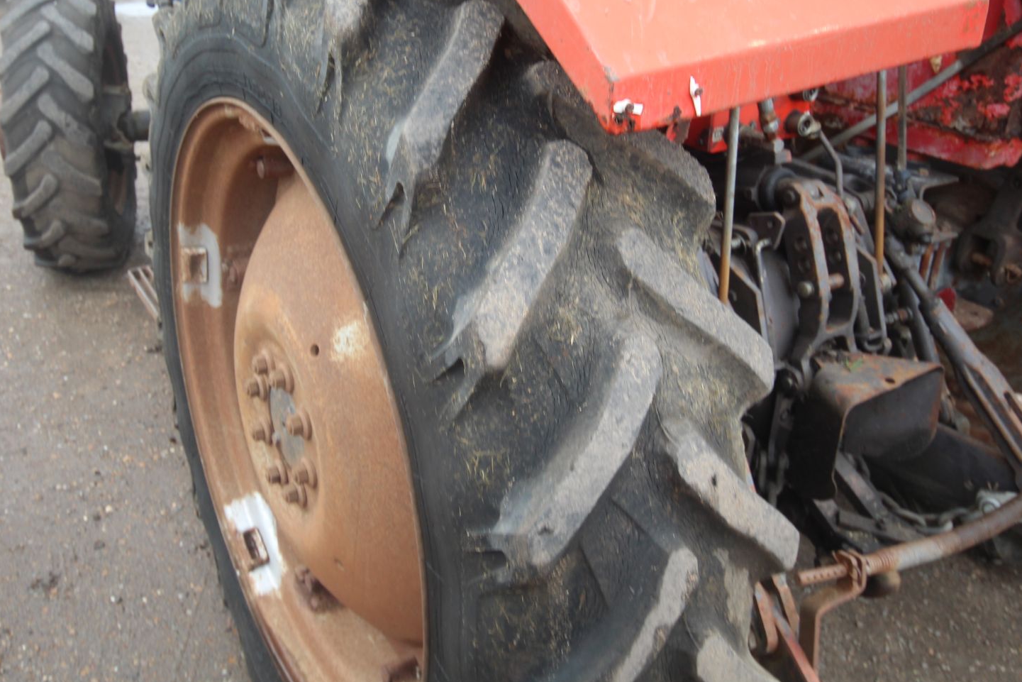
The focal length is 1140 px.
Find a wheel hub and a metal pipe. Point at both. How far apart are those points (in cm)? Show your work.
Wheel hub: at (323, 419), depth ≈ 153.4 cm
Metal pipe: at (949, 537), depth ≈ 157.9 cm
Gap in the image plane ≈ 87.8 cm
Depth gap = 157.9 − 153.4 = 4.5 cm
Distance = √(gap in the image plane² + depth gap²) = √(87.8² + 4.5²) = 87.9 cm
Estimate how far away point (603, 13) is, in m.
1.030
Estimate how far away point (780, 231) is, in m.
1.681
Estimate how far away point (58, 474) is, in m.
2.366
